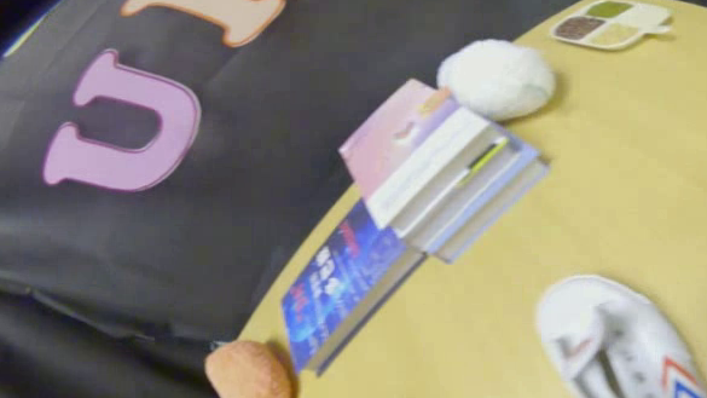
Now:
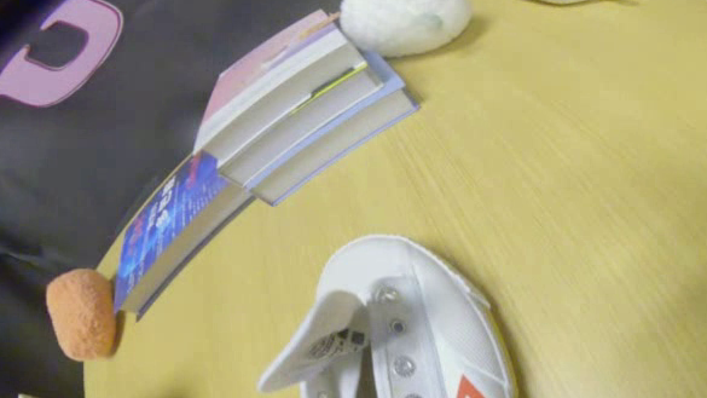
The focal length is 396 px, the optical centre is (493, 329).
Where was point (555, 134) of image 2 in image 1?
[663, 178]
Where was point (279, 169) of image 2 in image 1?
[455, 233]
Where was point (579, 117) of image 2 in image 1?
[675, 161]
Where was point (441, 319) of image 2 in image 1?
[641, 323]
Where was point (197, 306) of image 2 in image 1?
[394, 353]
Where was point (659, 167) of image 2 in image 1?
out of view
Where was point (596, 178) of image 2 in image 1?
[703, 207]
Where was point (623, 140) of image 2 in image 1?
out of view
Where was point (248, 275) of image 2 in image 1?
[445, 320]
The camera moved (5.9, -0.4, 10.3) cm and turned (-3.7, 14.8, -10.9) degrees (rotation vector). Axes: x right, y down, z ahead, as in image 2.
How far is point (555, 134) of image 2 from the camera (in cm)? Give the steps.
In image 1: (663, 178)
Lens distortion: too large to triangulate
Depth ≈ 24.0 cm
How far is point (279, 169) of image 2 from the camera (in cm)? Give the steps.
In image 1: (455, 233)
Lens distortion: too large to triangulate
Depth ≈ 27.8 cm
